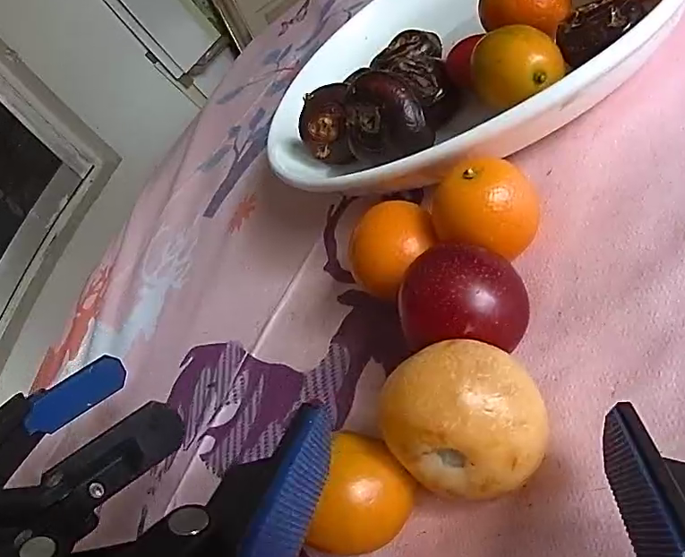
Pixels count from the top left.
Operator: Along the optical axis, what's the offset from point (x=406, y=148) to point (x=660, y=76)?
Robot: Roughly -0.047 m.
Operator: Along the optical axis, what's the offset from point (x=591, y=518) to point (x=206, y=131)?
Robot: Roughly 0.433 m.
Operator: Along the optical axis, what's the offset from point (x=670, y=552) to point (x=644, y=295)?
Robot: Roughly 0.075 m.
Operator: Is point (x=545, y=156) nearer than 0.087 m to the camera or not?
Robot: No.
